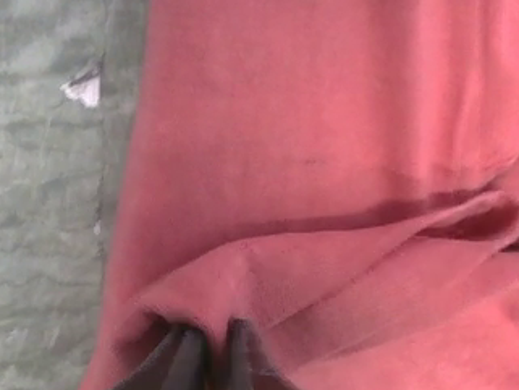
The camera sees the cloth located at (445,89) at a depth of 8 inches.
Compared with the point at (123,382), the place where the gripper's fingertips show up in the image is higher.
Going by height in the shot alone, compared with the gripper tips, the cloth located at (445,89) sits higher.
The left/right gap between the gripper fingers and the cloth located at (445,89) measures 3 inches to the right.
